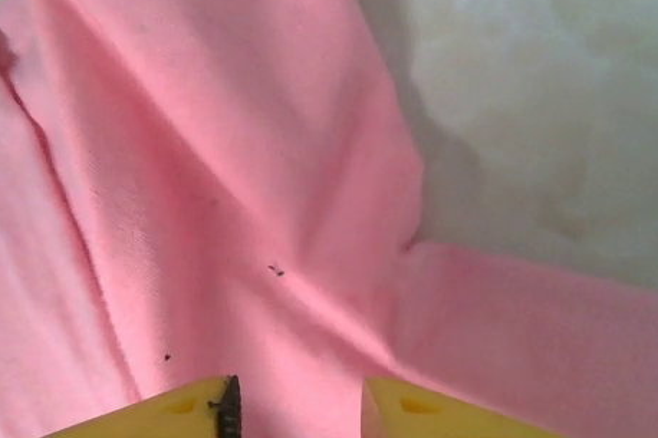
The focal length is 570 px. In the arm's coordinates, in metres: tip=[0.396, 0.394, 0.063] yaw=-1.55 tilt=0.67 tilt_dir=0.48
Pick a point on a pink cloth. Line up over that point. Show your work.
Pink cloth: at (154, 150)
Going straight down, the gripper lands at: (360, 364)
Offset right in the picture ≈ -0.053 m
Offset up in the picture ≈ 0.054 m
Picture right, in the arm's axes = (cos(yaw), sin(yaw)) = (cos(-1.55), sin(-1.55)) = (0.021, -1.000)
Picture up, in the arm's axes = (-sin(yaw), cos(yaw)) = (1.000, 0.021)
Move = offset right × picture right + offset up × picture up = -0.053 × (0.021, -1.000) + 0.054 × (1.000, 0.021) = (0.053, 0.054) m
Goal = tip + move = (0.396, 0.394) + (0.053, 0.054) = (0.449, 0.448) m
Distance to move = √(0.053² + 0.054²) = 0.076 m
Lined up to begin with (within 0.02 m)? 0.076 ≥ 0.02, so no
